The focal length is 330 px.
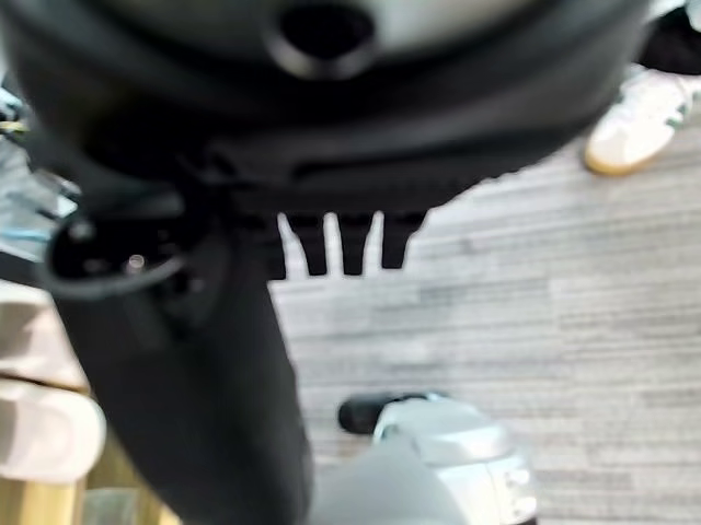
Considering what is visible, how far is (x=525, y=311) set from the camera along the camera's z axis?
1.734 feet

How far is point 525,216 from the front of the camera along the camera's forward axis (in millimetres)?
567

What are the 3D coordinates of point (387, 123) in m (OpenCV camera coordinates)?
(0.005, -0.021, 0.047)

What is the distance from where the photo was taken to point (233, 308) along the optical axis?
6.5 cm

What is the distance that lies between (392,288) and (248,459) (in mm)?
531

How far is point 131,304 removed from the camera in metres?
0.054

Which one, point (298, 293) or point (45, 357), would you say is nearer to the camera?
point (45, 357)

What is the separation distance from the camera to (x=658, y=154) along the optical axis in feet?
1.728

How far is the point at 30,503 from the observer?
0.362m

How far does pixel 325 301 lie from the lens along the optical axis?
623mm

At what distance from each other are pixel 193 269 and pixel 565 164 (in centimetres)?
67.3

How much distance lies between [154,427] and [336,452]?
555 mm

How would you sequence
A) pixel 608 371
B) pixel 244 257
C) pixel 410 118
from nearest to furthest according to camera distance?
pixel 410 118 → pixel 244 257 → pixel 608 371

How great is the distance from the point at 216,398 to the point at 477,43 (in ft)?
0.240

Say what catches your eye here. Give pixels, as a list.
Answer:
- grey floor (526, 284)

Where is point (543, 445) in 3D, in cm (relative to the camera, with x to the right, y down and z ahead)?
(28.3, 25.1, 47.9)

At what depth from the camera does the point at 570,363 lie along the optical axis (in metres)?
0.494

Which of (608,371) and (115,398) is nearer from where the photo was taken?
(115,398)
